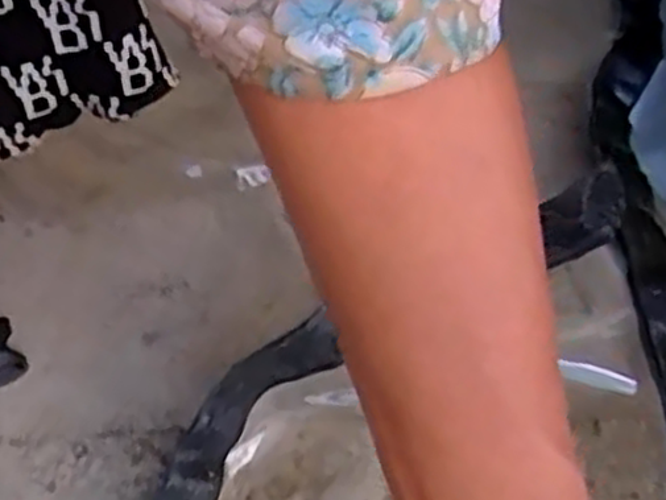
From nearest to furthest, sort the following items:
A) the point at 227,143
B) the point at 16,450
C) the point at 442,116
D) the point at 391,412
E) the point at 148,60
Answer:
the point at 442,116, the point at 391,412, the point at 148,60, the point at 16,450, the point at 227,143

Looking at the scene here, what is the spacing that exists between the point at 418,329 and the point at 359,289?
0.060 feet

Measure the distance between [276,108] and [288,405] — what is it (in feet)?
0.86

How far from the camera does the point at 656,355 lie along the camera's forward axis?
0.42m

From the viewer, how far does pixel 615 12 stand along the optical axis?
64.5 centimetres

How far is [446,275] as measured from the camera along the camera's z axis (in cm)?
22.5

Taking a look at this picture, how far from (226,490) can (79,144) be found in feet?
0.78

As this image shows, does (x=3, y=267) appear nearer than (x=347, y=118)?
No

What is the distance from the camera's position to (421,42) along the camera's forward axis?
0.709 feet

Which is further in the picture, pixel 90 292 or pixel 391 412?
pixel 90 292

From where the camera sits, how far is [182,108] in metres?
0.58

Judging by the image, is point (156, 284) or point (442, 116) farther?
point (156, 284)

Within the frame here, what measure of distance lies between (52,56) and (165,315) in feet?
0.54

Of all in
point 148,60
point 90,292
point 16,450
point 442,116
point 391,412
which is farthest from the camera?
point 90,292

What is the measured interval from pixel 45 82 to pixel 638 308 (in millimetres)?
289

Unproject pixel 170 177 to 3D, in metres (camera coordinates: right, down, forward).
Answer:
(-0.097, -0.044, 0.551)

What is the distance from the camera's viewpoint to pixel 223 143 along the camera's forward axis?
561 millimetres

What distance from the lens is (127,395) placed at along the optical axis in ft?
1.55

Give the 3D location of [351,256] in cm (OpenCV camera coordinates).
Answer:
(0.5, 0.2, 22.9)

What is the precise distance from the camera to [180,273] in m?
0.51

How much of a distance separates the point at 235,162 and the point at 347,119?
1.113ft

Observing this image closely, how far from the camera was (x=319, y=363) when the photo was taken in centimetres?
43.5

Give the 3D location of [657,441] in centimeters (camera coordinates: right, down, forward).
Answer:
(16.9, 10.0, 47.9)
